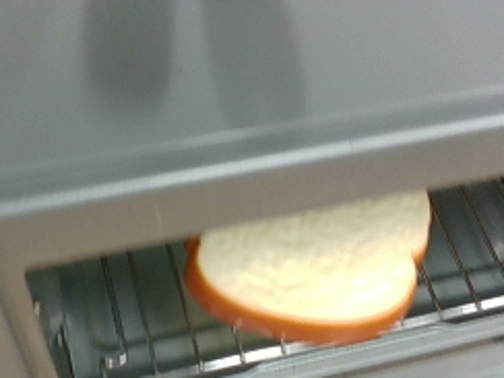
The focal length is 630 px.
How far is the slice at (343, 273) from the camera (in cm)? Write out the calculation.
Physical size ≈ 9.5 cm
Edge pixels: (199, 303), (422, 258)
Size in pixels = √((422 − 199)² + (303 − 258)²) = 227 px
Distance = focal length × physical size / size in pixels = 630 × 9.5 / 227 = 26.4 cm
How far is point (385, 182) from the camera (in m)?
0.191
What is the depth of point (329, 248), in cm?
26.2
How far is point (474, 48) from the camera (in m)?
0.192
